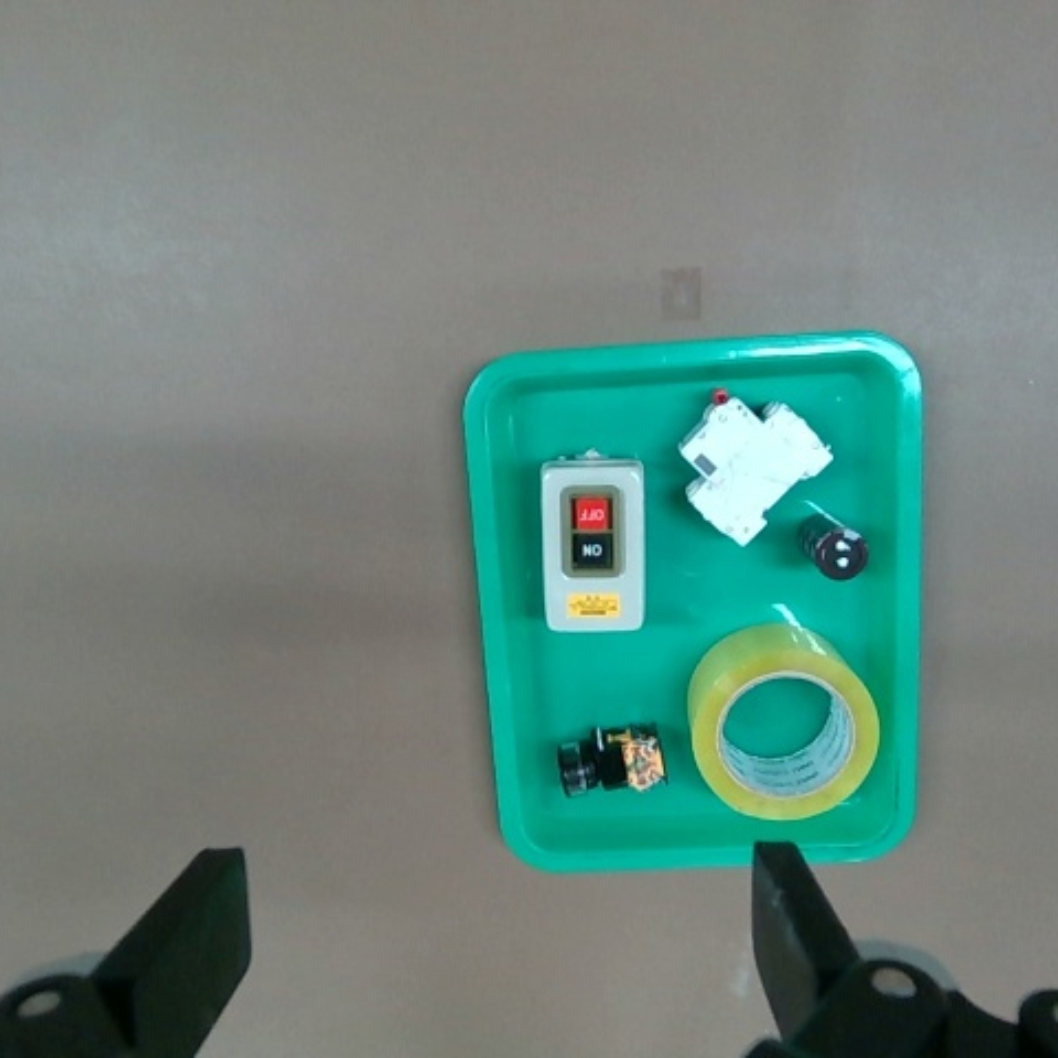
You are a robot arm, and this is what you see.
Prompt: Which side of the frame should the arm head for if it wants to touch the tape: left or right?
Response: Right.

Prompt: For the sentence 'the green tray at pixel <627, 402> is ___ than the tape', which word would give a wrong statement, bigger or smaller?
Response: Smaller.

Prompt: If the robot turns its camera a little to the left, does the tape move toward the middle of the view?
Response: No.

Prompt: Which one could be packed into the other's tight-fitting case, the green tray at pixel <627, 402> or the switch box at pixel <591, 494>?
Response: The switch box.

